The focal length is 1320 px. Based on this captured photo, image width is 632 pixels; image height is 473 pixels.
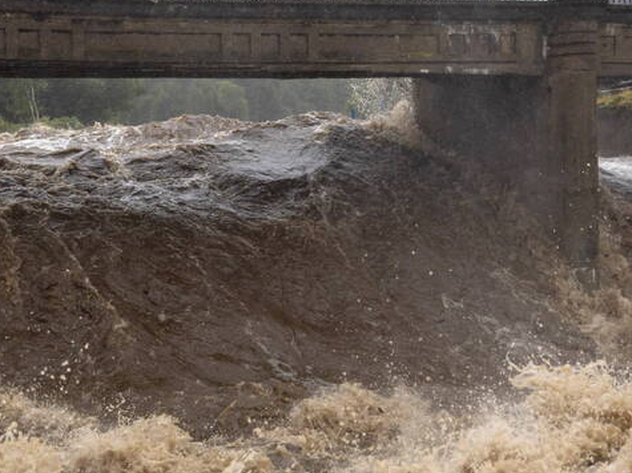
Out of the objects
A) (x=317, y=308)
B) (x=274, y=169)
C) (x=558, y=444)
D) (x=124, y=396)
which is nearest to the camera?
(x=558, y=444)

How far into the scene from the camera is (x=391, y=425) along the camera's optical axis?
52.2 feet

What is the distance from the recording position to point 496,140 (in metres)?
22.8

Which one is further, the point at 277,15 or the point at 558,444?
the point at 277,15

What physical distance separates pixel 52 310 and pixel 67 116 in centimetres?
3436

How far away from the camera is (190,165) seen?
22.4 metres

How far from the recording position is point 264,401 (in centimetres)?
1630

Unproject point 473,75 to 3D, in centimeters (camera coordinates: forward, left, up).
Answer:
(2086, -249, 256)

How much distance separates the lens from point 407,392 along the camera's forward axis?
17.3 m

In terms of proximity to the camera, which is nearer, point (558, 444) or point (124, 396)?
point (558, 444)

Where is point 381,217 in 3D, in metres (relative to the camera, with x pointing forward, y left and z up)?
(21.70, -1.07, 0.32)

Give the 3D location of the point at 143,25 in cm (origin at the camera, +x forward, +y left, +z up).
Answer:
(1843, 242, 296)

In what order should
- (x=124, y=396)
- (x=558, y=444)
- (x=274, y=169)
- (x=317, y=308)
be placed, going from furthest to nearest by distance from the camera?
1. (x=274, y=169)
2. (x=317, y=308)
3. (x=124, y=396)
4. (x=558, y=444)

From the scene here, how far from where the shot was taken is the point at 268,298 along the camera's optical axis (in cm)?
1895

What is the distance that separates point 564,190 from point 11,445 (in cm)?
1082

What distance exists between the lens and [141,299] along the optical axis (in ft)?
59.6

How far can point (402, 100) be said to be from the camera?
25.7 meters

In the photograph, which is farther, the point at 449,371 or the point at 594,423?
the point at 449,371

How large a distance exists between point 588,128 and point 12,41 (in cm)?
913

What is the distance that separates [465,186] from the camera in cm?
2268

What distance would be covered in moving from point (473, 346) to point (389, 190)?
4.34 metres

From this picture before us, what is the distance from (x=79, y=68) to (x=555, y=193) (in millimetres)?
7797

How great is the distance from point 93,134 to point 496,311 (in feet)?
36.4
